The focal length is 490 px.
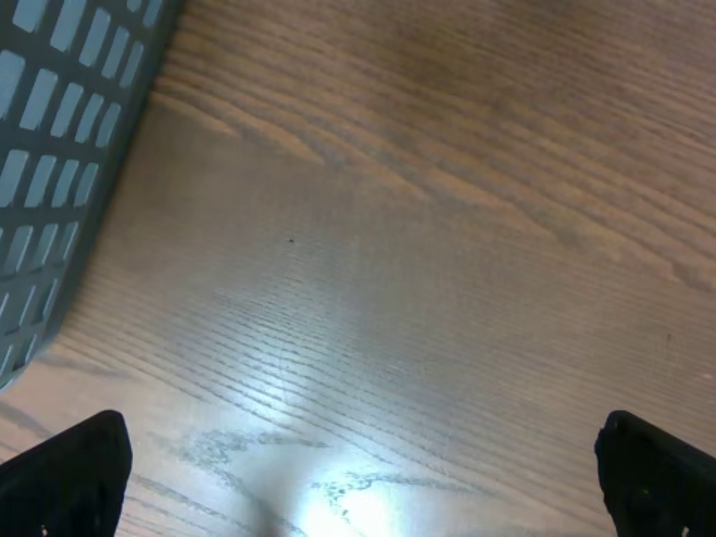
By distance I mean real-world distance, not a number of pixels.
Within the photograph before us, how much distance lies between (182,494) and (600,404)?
0.300 metres

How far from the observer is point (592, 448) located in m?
0.331

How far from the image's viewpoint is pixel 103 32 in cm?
23.0

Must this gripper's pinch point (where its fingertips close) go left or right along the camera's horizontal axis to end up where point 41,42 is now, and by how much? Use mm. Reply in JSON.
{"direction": "left", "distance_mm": 125}

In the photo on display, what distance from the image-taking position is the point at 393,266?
326 mm

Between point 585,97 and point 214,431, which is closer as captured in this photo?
point 585,97

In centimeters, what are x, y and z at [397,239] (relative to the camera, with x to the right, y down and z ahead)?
(2.6, -1.9, 32.4)

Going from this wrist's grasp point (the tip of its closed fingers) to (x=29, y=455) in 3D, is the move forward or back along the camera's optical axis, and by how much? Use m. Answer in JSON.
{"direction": "back", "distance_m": 0.022}

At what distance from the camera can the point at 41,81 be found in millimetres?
200

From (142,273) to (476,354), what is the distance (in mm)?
236

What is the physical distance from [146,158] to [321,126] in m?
0.120

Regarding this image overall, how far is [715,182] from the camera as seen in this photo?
0.313 m

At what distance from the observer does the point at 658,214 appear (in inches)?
12.44

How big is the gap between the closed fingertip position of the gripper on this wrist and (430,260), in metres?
0.238

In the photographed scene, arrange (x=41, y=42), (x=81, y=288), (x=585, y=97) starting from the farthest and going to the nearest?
(x=81, y=288) > (x=585, y=97) > (x=41, y=42)

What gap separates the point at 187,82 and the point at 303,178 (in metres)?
0.100

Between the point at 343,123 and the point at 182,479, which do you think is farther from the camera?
the point at 182,479

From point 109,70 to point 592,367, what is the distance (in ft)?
1.124

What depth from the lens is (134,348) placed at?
338mm

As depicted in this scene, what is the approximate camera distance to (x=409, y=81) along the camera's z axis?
12.42 inches

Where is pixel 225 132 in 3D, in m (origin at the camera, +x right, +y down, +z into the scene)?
(-0.088, -0.091, 0.323)

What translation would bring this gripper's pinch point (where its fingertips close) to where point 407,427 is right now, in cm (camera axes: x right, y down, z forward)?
(3.5, 7.6, 24.0)

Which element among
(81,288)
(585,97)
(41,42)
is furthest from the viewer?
(81,288)

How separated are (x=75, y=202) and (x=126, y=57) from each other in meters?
0.085

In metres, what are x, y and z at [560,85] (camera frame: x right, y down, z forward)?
(0.131, -0.118, 0.312)

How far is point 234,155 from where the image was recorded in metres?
0.324

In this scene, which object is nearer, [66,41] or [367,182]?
[66,41]
